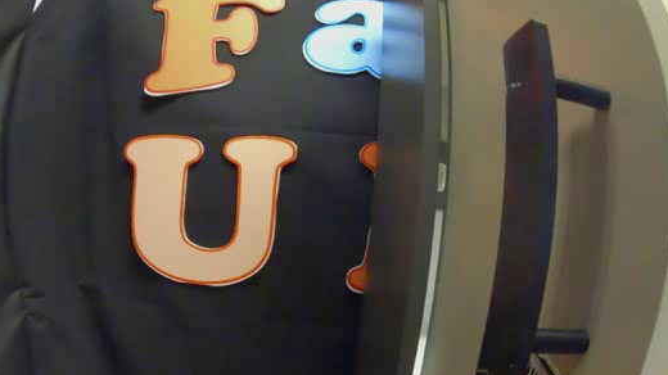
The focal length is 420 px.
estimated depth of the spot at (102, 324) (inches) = 29.0
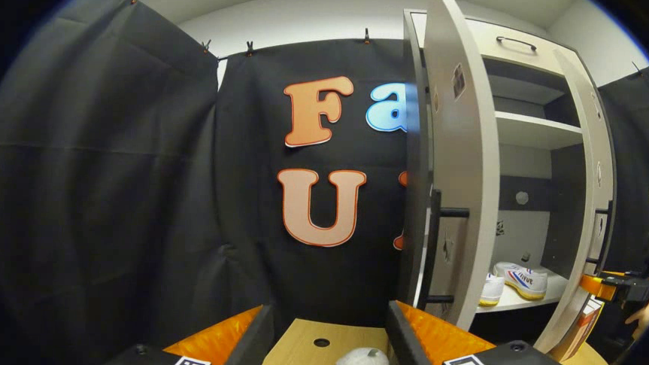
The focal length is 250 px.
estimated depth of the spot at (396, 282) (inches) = 33.4
